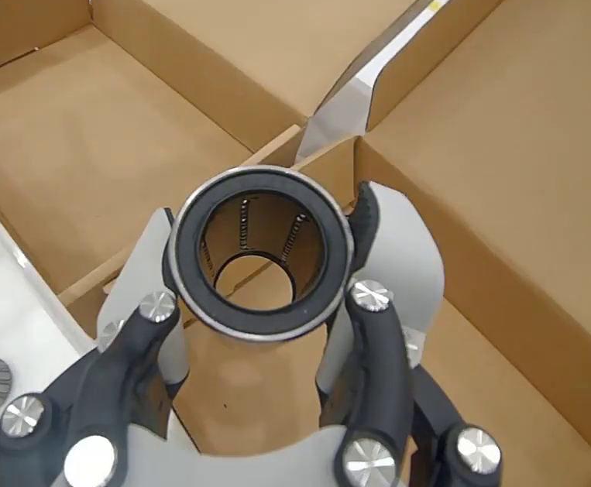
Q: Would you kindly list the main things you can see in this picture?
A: Robot gripper, hollow cylindrical part, cardboard boxes
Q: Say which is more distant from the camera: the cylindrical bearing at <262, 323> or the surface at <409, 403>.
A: the cylindrical bearing at <262, 323>
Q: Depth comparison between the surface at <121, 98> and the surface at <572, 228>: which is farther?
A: the surface at <121, 98>
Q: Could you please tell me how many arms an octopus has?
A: An octopus has eight arms.
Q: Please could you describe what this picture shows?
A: A grey and black two-fingered gripper holds a hollow cylindrical part with a dark rim above open cardboard boxes.
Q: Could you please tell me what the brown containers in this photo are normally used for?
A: Storing or shipping items
